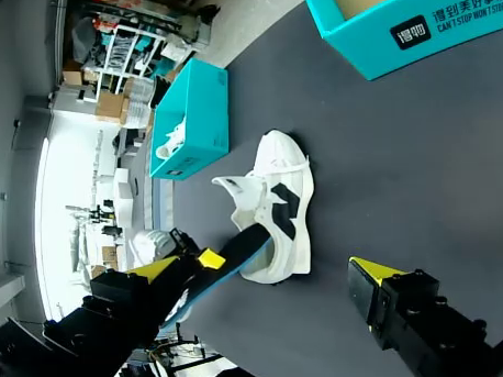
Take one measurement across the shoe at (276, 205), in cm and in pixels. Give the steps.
Physical size ≈ 14.7 cm
Edge pixels: (232, 219), (311, 195)
Size in the image = √((311 - 232)² + (219 - 195)²) = 83 px
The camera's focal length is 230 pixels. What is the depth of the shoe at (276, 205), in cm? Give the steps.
Distance from the camera = focal length · physical size / size in the image = 230 · 14.7 / 83 = 40.7 cm
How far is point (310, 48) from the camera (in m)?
0.451
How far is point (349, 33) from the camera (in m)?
0.240
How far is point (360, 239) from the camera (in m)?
0.339
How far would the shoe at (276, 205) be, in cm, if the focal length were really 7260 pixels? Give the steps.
Distance from the camera = focal length · physical size / size in the image = 7260 · 14.7 / 83 = 1285.8 cm
